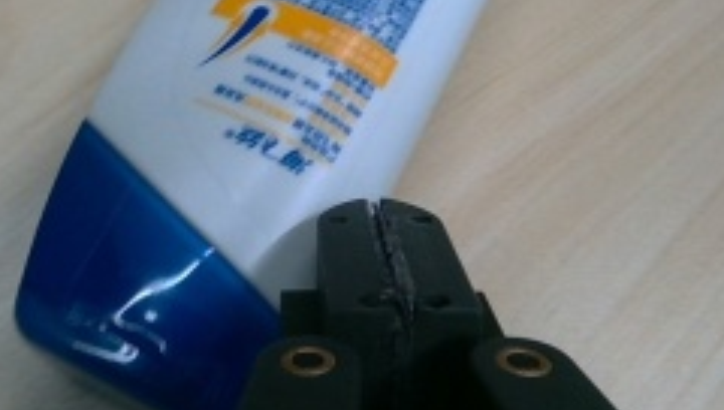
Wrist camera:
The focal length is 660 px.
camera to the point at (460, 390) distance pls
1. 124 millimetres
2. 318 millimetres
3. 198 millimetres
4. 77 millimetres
4
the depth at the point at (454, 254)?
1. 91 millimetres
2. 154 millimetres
1
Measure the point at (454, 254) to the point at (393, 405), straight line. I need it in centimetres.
2.3 centimetres
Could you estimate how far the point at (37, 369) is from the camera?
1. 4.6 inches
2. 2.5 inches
1
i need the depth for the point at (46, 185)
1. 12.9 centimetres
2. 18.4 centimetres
1
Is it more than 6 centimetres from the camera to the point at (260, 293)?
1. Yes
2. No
1
